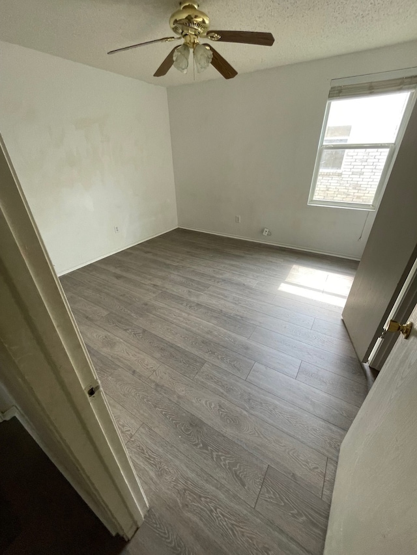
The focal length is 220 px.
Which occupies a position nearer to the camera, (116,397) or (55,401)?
(55,401)

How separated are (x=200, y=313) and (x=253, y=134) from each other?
9.08 ft

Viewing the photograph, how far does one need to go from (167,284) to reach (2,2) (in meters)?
2.43

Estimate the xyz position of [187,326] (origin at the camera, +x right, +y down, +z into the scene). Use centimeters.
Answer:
(-19, 45, 201)

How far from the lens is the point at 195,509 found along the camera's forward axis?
97 centimetres

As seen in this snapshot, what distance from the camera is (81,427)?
0.56m

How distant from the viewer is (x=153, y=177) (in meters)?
3.81

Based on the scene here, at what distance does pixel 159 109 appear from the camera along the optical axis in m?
3.57

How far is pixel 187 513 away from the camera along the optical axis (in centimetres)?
96

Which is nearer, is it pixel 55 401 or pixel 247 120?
pixel 55 401

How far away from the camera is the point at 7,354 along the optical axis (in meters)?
0.40

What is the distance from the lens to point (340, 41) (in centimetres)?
212

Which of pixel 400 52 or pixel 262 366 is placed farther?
pixel 400 52

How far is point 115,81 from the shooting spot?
2881mm

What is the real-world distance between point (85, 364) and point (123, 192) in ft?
11.2

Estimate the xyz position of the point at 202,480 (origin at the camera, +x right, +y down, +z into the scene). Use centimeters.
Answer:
(-3, 98, 106)

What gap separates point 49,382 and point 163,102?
14.6 feet

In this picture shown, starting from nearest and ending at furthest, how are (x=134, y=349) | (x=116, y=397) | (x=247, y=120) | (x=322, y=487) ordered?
(x=322, y=487)
(x=116, y=397)
(x=134, y=349)
(x=247, y=120)

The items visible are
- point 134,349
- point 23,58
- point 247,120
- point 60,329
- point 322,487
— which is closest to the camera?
point 60,329

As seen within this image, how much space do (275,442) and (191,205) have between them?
388 cm

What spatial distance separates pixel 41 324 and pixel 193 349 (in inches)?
57.7

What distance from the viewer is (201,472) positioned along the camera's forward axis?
1.09 metres

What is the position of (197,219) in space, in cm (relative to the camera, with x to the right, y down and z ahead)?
(-22, -114, 432)
